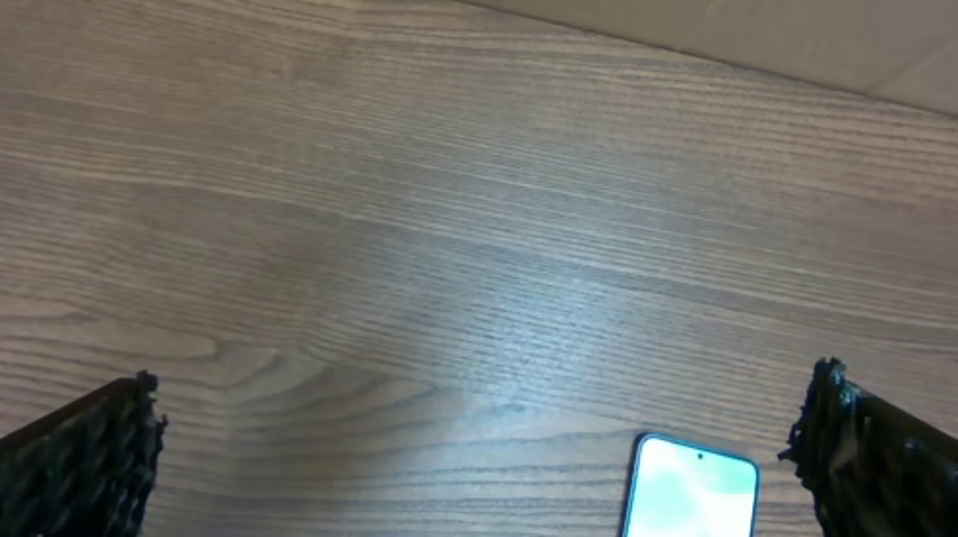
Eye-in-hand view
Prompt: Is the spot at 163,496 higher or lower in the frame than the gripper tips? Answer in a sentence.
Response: The spot at 163,496 is lower in the frame.

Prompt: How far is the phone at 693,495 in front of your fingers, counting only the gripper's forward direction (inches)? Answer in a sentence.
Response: Looking down the gripper's axis, the fingertips are behind the phone at 693,495 by 7.2 in.

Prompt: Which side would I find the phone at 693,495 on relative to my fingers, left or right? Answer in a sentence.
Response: Relative to the gripper, the phone at 693,495 is on the right.

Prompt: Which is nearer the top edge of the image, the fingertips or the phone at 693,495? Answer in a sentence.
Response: The fingertips are closer to the top edge than the phone at 693,495.

